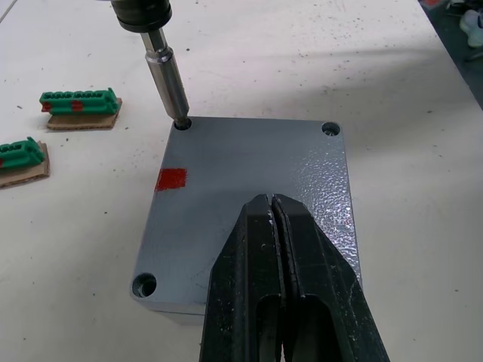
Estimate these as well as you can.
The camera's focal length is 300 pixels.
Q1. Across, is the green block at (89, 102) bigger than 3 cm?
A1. No.

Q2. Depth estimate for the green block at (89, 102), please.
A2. About 19.3 cm.

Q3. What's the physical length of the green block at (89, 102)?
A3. 4.9 cm.

